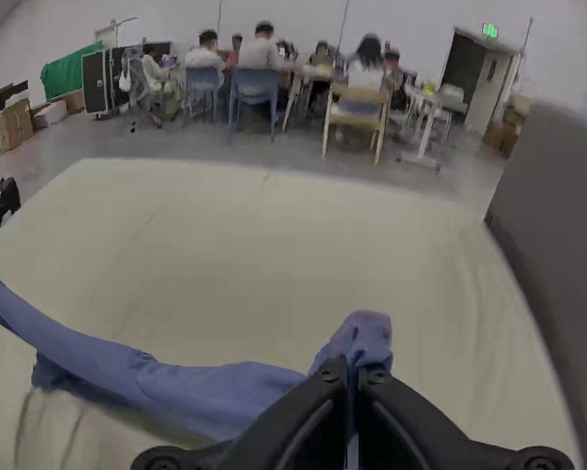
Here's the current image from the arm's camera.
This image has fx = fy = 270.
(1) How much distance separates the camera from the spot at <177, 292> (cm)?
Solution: Approx. 54.7 cm
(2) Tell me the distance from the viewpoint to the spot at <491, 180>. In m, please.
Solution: Approx. 2.555 m
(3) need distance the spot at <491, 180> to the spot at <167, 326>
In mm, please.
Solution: Approx. 3409 mm
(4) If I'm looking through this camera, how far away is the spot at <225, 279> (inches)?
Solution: Approx. 22.9 in
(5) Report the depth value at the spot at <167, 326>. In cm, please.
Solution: Approx. 47.9 cm
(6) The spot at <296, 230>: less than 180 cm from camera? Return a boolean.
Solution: True
